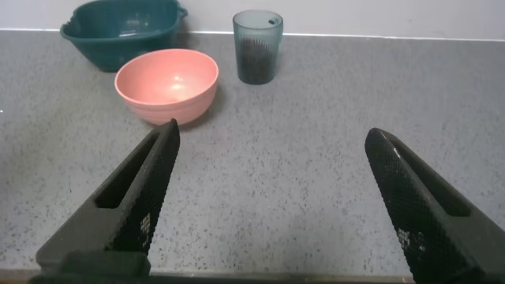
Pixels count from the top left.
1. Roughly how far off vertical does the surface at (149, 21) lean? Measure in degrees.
22 deg.
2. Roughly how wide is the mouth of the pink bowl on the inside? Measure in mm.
137 millimeters.
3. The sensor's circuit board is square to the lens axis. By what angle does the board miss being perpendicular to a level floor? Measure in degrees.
46 deg.
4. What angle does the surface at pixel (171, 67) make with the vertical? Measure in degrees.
16 deg.
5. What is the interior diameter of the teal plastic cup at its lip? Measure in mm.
78 millimeters.
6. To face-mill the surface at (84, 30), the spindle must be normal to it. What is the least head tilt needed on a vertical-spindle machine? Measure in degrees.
74 deg.
